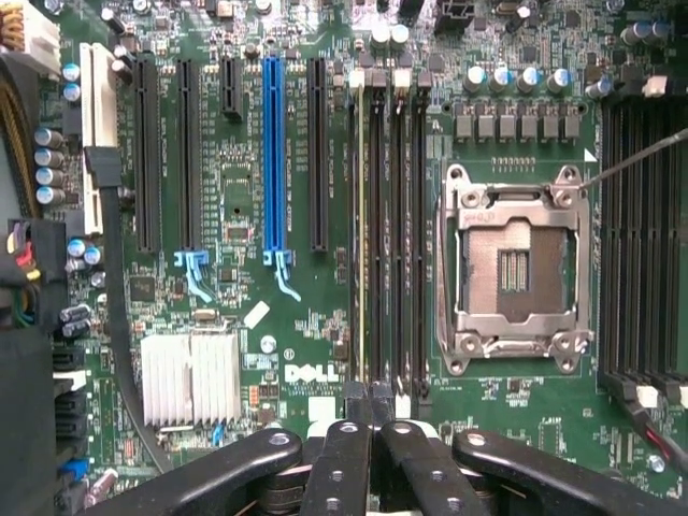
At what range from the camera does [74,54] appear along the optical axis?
7.97 inches

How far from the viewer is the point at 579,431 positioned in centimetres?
21.2

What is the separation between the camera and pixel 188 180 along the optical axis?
0.202 meters

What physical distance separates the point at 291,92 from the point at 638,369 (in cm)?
21.8

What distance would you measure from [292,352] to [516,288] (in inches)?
4.48

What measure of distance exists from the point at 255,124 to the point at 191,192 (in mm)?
45

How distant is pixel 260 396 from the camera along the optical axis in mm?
209

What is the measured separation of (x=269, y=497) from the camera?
92mm

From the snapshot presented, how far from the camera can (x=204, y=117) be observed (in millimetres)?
204

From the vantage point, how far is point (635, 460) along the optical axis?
0.701 feet

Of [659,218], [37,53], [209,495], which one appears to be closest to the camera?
[209,495]

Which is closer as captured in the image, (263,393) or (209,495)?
(209,495)

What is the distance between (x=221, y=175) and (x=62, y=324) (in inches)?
4.06

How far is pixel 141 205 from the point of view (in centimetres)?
19.8

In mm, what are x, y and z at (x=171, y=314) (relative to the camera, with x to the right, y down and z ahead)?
(-84, 25, 208)

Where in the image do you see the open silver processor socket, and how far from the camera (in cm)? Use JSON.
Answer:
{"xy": [514, 270], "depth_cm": 20.6}

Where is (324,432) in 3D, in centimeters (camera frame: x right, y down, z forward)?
(-0.5, 4.4, 10.9)
